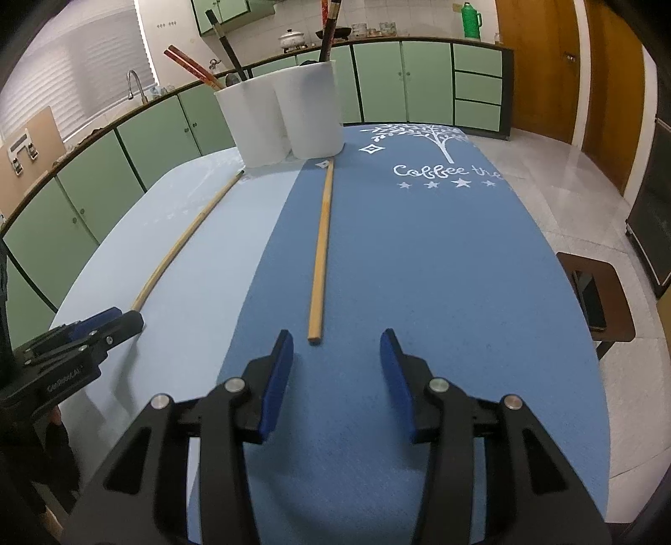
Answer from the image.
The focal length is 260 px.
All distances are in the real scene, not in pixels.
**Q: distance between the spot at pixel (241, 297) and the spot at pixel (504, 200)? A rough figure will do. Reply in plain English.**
Measured point to point, the spot at pixel (241, 297) and the spot at pixel (504, 200) are 24 cm apart.

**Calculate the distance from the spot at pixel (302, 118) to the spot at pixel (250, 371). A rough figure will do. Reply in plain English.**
The estimated distance from the spot at pixel (250, 371) to the spot at pixel (302, 118) is 28 cm.

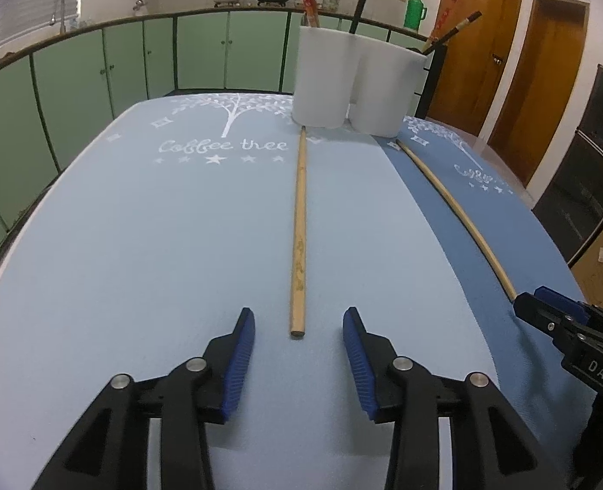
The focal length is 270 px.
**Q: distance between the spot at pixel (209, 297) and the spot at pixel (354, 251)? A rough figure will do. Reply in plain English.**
Measured point to point, the spot at pixel (209, 297) and the spot at pixel (354, 251) are 9 cm apart.

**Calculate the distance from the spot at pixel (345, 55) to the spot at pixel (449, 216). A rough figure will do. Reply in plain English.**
The estimated distance from the spot at pixel (449, 216) to the spot at pixel (345, 55) is 20 cm.

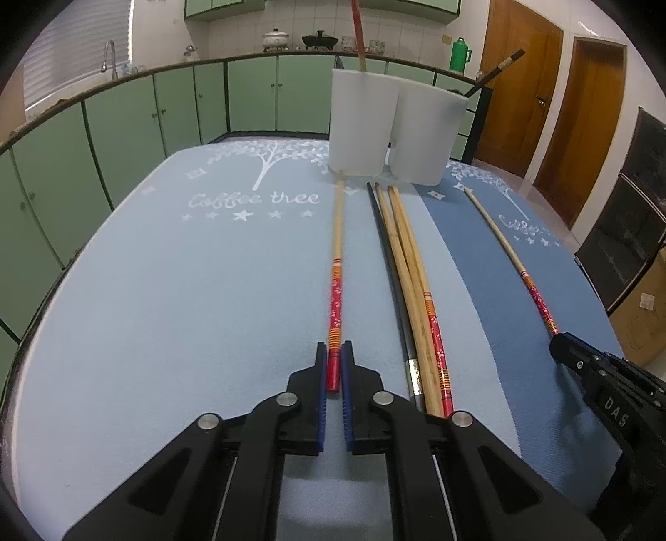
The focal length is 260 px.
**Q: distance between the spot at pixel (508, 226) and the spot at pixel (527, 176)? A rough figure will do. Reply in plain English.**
Measured point to point, the spot at pixel (508, 226) and the spot at pixel (527, 176) are 295 cm apart.

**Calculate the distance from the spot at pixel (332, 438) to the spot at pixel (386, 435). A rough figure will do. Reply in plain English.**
The estimated distance from the spot at pixel (386, 435) to the spot at pixel (332, 438) is 5 cm.

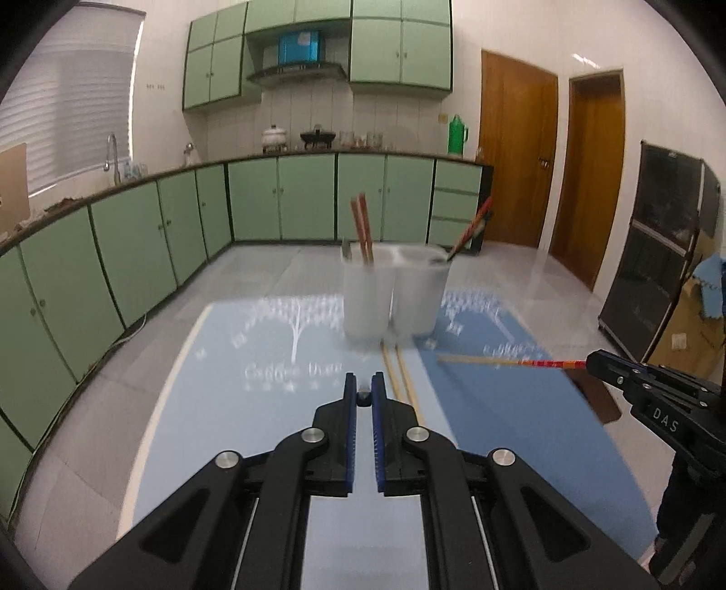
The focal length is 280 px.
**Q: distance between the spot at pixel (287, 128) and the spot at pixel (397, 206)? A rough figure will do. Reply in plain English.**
Measured point to point, the spot at pixel (287, 128) and the spot at pixel (397, 206) are 136 cm apart.

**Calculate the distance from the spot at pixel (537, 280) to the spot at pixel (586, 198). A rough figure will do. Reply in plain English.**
The estimated distance from the spot at pixel (586, 198) to the spot at pixel (537, 280) is 117 cm.

